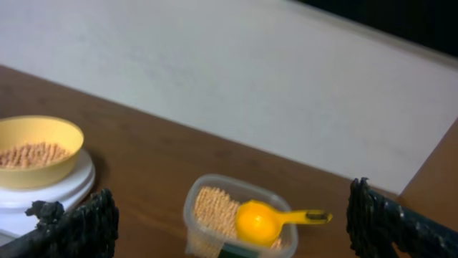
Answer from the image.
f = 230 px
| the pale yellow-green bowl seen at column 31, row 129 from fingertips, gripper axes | left 11.6 inches; down 2.9 inches; forward 9.3 inches |
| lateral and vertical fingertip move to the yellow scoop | right 1.8 inches; down 7.4 inches |
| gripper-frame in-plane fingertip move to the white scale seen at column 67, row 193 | left 8.5 inches; down 5.4 inches |
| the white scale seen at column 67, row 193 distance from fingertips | 12.2 inches |
